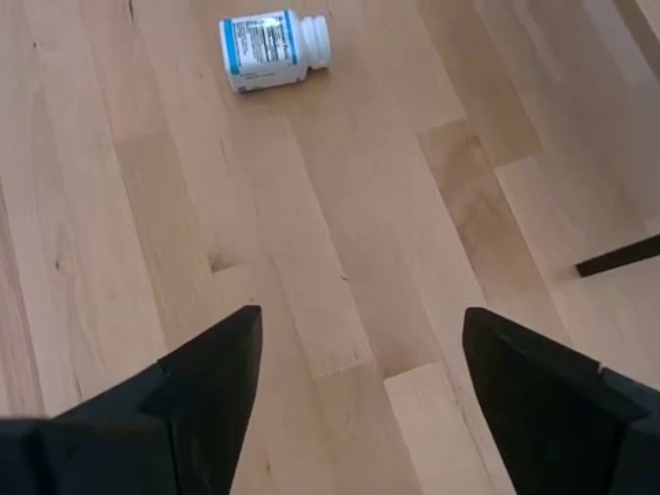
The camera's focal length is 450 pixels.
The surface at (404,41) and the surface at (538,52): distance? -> 11 cm
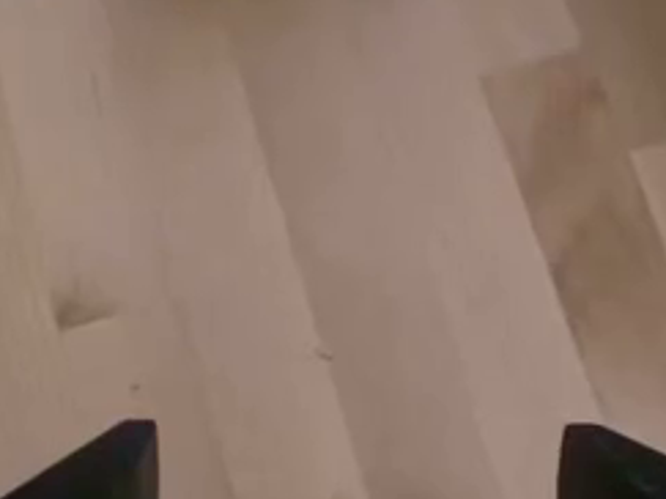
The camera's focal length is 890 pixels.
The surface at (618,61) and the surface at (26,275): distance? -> 25 cm
